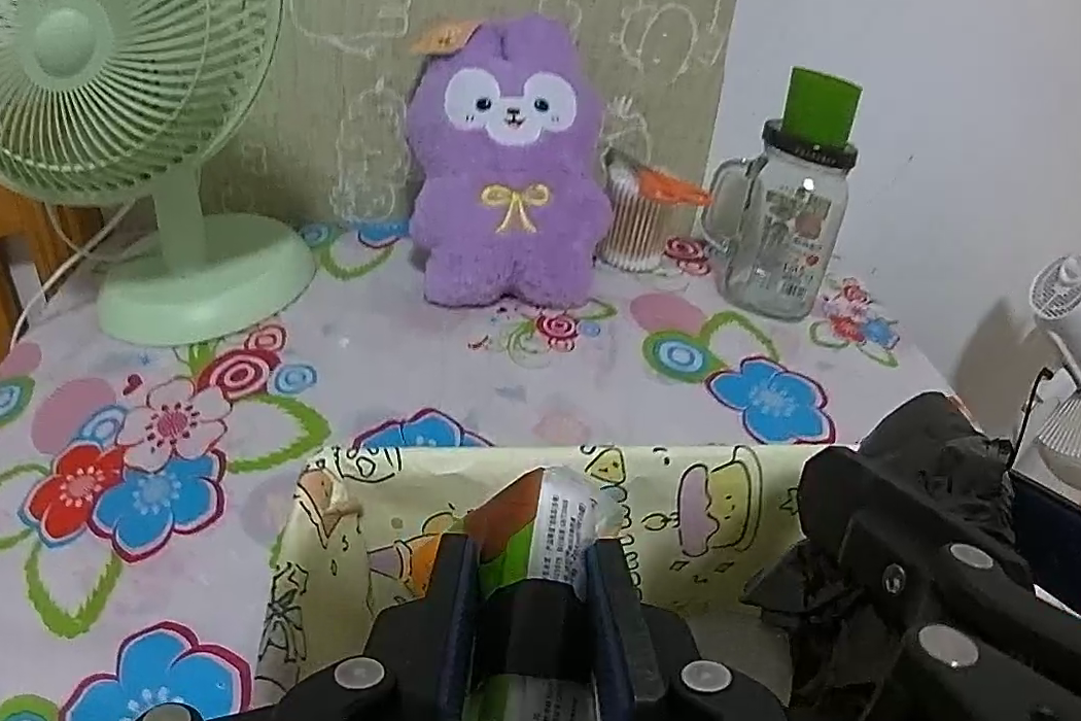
Suppose the green fan gets bumped leftward in the photo. Does that move it toward the centre? Format: JSON
Answer:
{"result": "no"}
Which half, top or bottom, does the green fan occupy after the frame is given a three-quarter turn clockwise? Format: JSON
Answer:
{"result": "bottom"}
Under the rule 'ignore the purple plush toy unless it is the nearer of it and the green fan to the lens', is the purple plush toy ignored? Format: JSON
Answer:
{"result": "yes"}
With +z pointing forward from the camera, does the purple plush toy have the greater z coordinate compared with the green fan? Format: JSON
Answer:
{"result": "yes"}
